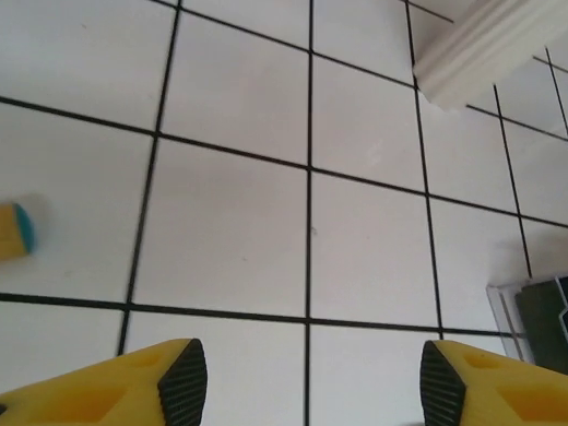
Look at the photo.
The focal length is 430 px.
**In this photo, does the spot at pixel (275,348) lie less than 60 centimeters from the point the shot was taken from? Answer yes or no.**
yes

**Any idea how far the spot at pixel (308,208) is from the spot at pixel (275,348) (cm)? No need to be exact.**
9

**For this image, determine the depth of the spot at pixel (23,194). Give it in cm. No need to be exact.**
22

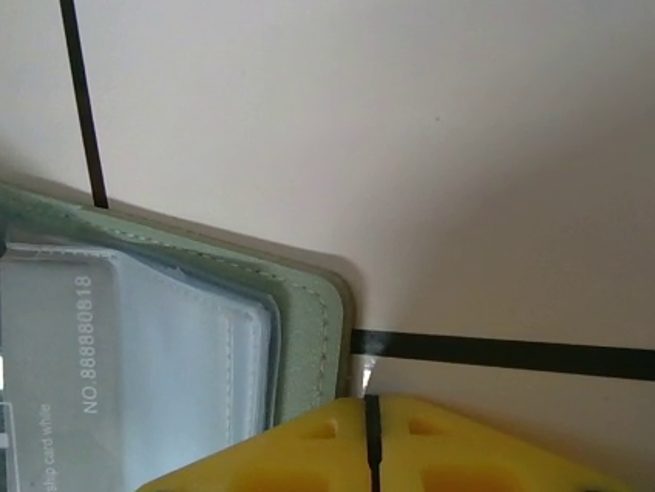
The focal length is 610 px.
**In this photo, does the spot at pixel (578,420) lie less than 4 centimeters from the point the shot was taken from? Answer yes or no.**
no

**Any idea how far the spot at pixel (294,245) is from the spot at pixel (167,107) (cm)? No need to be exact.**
3

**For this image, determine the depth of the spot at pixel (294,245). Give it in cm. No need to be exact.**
10

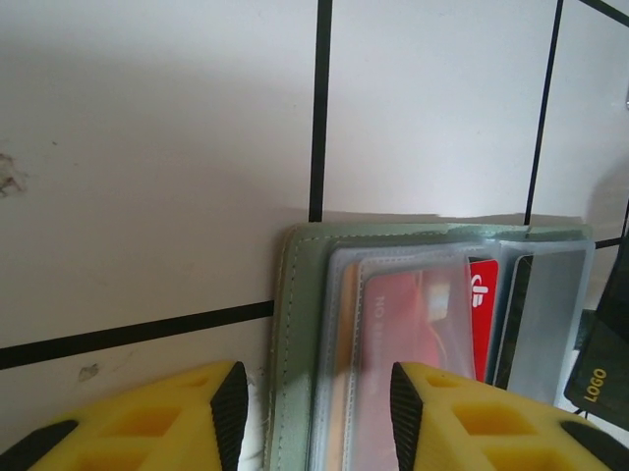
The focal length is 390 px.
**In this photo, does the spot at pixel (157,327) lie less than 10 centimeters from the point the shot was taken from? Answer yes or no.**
yes

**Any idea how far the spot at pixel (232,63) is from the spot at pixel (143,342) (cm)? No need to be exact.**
6

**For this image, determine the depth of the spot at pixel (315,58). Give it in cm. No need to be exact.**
9

